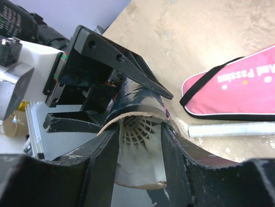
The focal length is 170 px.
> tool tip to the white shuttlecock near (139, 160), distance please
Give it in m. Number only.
0.033
